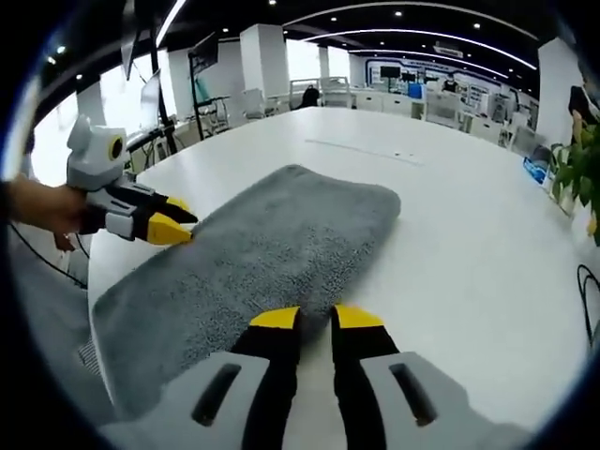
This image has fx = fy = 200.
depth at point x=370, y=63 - 5.089 m.
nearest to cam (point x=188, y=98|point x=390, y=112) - Point x=390, y=112.
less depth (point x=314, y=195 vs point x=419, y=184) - Point x=314, y=195.
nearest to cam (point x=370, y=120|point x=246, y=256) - Point x=246, y=256.
